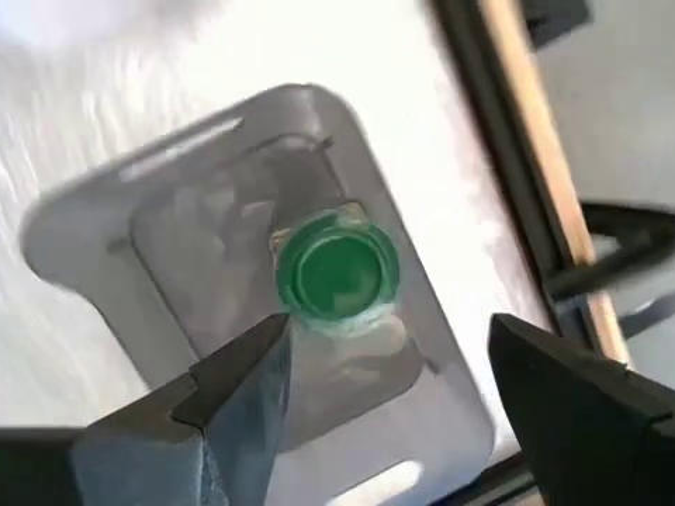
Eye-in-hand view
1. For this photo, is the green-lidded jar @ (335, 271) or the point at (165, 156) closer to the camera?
The green-lidded jar @ (335, 271)
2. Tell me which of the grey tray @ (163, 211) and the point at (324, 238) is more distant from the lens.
The grey tray @ (163, 211)
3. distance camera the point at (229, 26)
245 millimeters
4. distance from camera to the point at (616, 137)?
990 millimeters
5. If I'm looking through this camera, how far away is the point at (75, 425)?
267 millimeters
